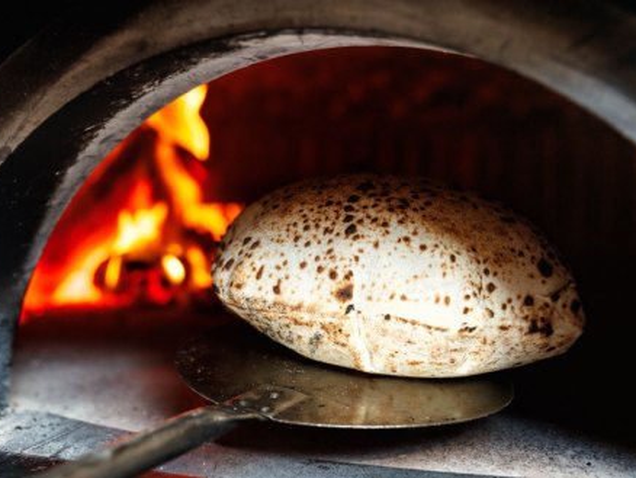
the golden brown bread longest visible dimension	220 millimetres
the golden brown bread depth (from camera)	680 millimetres
